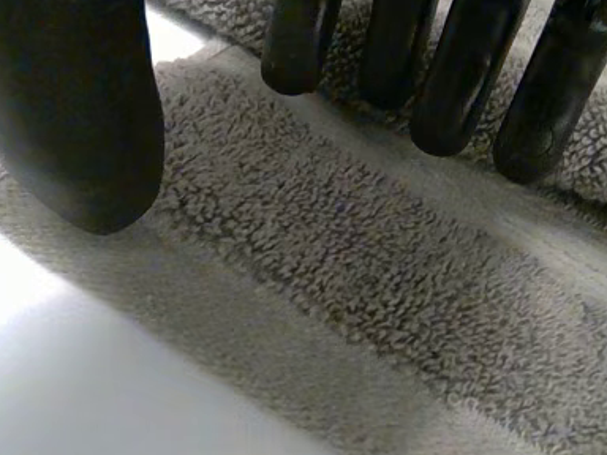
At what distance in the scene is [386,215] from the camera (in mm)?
140

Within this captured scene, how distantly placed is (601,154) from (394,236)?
0.201 feet

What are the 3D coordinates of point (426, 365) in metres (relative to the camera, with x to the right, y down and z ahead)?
(0.023, 0.026, 0.119)

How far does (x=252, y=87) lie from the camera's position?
0.15m

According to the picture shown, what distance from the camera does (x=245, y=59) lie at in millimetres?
162

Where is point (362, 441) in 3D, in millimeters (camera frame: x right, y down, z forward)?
(10, 35, 105)

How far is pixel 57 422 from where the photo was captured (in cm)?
9.2

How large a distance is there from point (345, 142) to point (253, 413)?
7.4 cm

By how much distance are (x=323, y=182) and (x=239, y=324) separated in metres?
0.04

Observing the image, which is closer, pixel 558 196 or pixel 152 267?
pixel 152 267

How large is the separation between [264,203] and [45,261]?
0.04 meters

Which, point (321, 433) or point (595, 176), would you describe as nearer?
point (321, 433)

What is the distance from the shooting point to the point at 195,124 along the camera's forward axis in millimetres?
139

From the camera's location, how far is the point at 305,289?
0.12 metres

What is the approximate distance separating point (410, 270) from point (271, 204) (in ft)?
0.11

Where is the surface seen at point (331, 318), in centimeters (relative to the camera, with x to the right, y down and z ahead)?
(0.5, 1.7, 11.9)

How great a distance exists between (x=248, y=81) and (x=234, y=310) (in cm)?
6.7

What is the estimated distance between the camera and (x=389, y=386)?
0.11 metres

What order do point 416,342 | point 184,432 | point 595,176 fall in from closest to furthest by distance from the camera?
1. point 184,432
2. point 416,342
3. point 595,176

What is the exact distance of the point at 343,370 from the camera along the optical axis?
4.43 inches

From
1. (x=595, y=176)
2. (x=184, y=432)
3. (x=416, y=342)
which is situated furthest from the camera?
(x=595, y=176)

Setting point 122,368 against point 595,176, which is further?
point 595,176

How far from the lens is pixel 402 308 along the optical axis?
0.409ft
